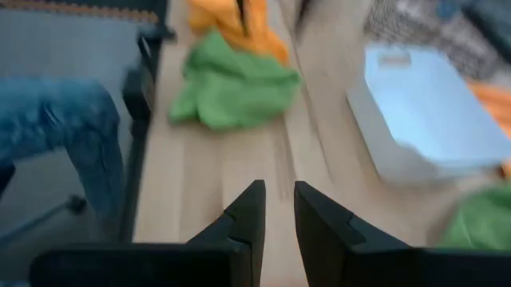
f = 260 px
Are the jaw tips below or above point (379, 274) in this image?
Above

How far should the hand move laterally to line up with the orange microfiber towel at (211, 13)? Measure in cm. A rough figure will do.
Left: 9 centimeters

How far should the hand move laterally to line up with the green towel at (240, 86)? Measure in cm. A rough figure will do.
Left: 3 centimeters

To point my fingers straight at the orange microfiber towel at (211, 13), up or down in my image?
Up

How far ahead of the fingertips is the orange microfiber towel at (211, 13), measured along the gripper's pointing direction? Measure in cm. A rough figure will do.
Approximately 38 centimeters

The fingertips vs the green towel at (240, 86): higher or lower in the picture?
Lower

